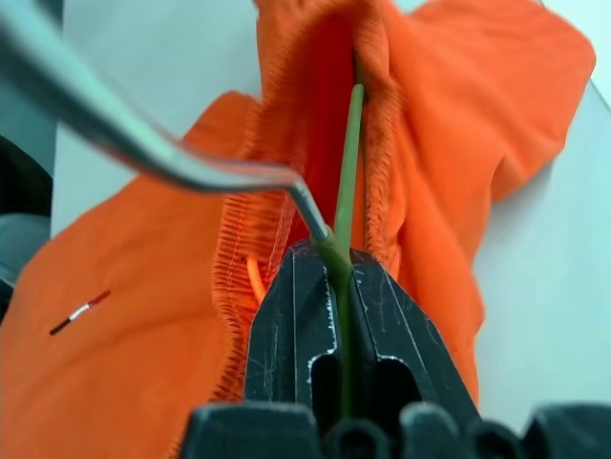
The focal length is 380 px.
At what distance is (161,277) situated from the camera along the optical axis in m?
0.21

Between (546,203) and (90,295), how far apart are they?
27.6 centimetres

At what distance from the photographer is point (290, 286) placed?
2.80 inches

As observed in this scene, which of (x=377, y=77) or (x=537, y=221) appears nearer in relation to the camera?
(x=377, y=77)

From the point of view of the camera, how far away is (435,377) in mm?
57

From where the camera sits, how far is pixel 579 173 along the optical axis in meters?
0.23

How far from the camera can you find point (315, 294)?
0.226 feet

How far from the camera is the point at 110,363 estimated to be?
19.6 centimetres

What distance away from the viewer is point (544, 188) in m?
0.23

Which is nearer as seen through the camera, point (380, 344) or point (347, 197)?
point (380, 344)

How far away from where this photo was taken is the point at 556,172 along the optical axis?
0.764ft

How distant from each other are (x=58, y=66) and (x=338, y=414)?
64 millimetres

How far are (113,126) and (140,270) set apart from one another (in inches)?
7.06

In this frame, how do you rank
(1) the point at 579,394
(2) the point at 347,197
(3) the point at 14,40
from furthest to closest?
(1) the point at 579,394 → (2) the point at 347,197 → (3) the point at 14,40

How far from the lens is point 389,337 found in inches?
2.43

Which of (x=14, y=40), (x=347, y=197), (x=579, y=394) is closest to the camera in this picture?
(x=14, y=40)

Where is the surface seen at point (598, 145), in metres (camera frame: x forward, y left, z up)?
(0.240, -0.192, 0.053)

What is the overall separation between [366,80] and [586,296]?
189 millimetres

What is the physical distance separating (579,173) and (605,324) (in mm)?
93

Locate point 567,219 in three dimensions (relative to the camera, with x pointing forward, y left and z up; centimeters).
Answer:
(22.6, -16.2, 0.5)

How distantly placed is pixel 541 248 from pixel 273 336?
0.21 m

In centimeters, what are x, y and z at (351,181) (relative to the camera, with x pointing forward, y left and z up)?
(9.7, -1.3, 1.2)
